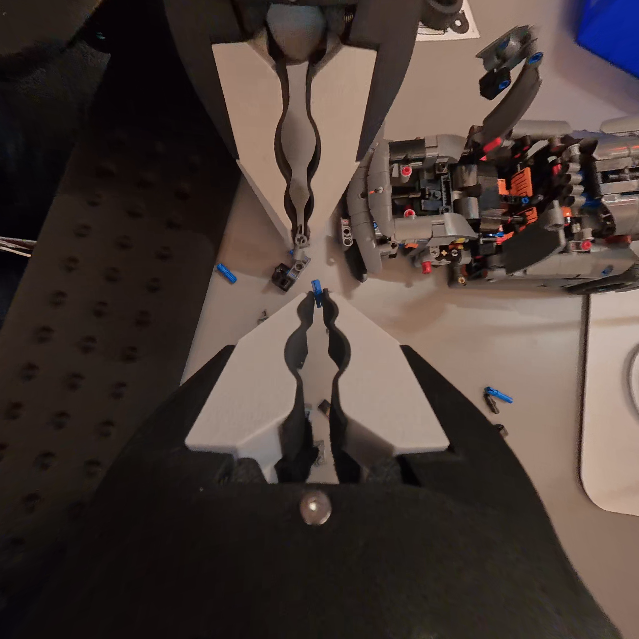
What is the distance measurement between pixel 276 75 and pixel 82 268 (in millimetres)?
150

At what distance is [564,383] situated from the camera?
238mm

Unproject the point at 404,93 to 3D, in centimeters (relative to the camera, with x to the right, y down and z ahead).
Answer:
(7.6, -20.2, 24.2)

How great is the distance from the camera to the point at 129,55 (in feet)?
0.592

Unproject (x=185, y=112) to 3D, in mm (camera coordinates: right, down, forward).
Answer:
(-91, -141, 183)

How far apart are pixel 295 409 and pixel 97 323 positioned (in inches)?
6.02

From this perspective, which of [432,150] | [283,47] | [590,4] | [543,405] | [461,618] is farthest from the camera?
[590,4]

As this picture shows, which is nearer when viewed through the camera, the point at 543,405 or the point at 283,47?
the point at 283,47

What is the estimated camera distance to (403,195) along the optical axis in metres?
0.195

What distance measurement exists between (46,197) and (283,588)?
1.468ft

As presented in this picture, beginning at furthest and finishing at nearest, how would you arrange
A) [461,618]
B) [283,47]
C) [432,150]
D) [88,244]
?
[432,150]
[88,244]
[283,47]
[461,618]

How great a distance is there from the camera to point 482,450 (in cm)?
6.3

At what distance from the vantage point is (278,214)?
0.508 feet

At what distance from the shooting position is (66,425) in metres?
0.150

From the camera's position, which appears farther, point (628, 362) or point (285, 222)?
point (628, 362)

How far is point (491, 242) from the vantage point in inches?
7.58

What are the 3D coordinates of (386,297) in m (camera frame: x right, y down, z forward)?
(0.054, -0.018, 0.217)

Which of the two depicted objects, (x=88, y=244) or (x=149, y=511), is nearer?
(x=149, y=511)

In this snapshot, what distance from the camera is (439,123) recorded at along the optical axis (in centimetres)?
24.5

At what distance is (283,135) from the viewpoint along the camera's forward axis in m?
0.217

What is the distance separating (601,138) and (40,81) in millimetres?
518

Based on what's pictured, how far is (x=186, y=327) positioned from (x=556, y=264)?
258 millimetres

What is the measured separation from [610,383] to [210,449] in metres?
0.337
